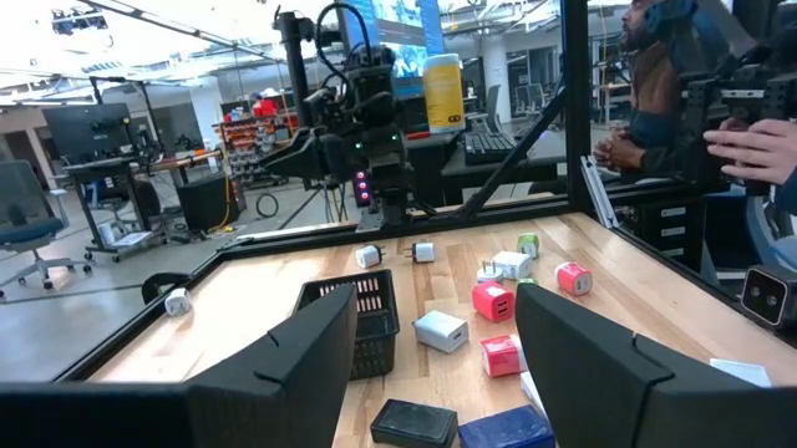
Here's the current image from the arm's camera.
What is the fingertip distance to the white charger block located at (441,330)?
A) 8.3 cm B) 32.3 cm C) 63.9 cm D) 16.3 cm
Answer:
B
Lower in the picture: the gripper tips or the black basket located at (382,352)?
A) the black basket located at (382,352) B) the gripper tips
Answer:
A
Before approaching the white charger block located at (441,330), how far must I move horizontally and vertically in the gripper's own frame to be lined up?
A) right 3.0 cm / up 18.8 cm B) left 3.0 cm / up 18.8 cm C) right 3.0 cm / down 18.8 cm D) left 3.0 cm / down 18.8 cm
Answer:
C
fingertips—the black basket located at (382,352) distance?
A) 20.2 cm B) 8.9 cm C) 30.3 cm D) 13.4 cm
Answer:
C
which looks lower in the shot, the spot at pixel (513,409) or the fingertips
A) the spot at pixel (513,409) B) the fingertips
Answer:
A
